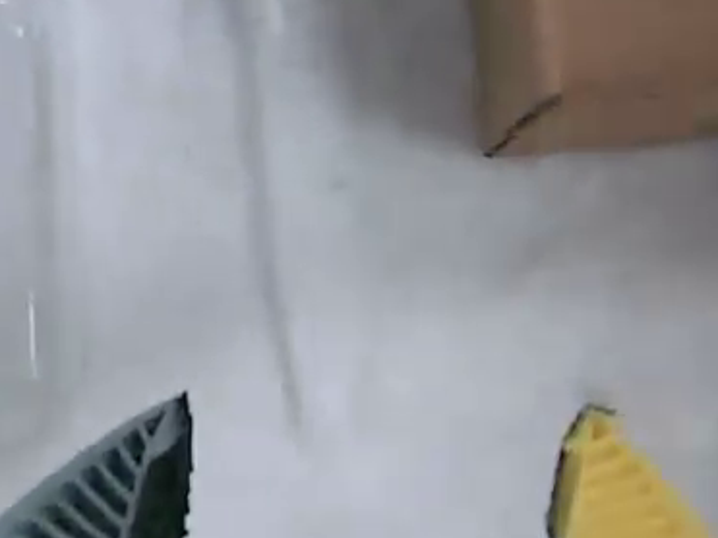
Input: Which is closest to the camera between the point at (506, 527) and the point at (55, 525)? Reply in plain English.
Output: The point at (55, 525) is the nearer one.
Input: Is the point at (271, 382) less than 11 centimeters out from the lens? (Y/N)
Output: N
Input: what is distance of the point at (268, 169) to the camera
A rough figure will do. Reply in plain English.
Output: I'd say 19 centimeters.
